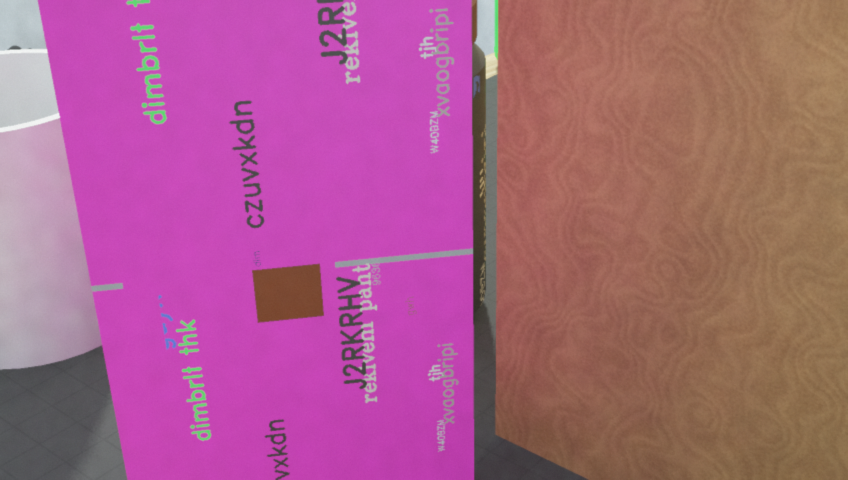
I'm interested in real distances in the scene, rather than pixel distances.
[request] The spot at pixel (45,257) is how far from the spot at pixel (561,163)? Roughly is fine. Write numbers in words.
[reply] sixteen centimetres
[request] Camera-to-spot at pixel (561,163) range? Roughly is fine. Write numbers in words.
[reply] twenty-six centimetres
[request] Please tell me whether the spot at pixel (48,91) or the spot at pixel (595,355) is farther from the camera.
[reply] the spot at pixel (48,91)
